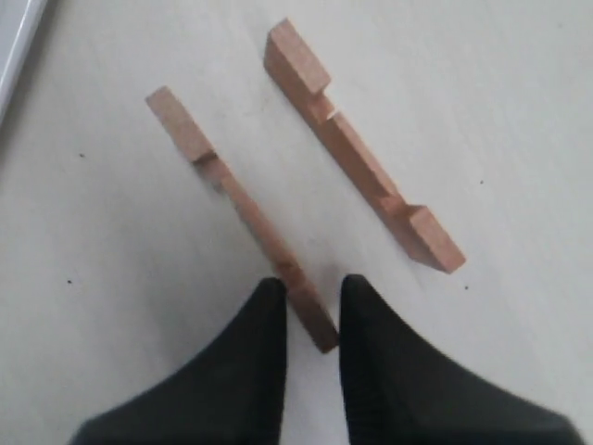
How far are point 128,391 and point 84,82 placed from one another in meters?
0.088

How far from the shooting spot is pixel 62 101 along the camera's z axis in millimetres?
127

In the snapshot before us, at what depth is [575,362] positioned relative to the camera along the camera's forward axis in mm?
152

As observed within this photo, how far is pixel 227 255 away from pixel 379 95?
0.067 meters

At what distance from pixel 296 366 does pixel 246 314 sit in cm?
5.2

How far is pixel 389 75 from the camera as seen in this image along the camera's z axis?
0.463 ft

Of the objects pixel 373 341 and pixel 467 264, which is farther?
pixel 467 264

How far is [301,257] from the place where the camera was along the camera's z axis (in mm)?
138

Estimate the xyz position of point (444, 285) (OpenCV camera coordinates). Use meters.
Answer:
(0.047, 0.026, 0.145)

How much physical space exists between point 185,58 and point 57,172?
48mm

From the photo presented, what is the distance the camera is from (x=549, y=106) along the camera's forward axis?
149mm

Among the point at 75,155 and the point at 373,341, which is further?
the point at 75,155

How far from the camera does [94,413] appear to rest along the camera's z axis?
130 mm

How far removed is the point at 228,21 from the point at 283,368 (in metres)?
0.096

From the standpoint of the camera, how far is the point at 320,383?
0.140 meters

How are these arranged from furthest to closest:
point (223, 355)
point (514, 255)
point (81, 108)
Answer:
point (514, 255) → point (81, 108) → point (223, 355)

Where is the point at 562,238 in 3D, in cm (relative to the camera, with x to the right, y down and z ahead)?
(8.7, 1.1, 15.1)

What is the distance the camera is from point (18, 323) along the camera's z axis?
0.415 feet

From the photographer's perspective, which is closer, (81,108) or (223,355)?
(223,355)

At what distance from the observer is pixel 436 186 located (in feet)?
0.472

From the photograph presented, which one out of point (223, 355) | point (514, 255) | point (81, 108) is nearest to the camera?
point (223, 355)

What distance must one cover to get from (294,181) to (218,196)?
23 mm

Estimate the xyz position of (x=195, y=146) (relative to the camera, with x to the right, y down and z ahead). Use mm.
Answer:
(-28, -16, 130)
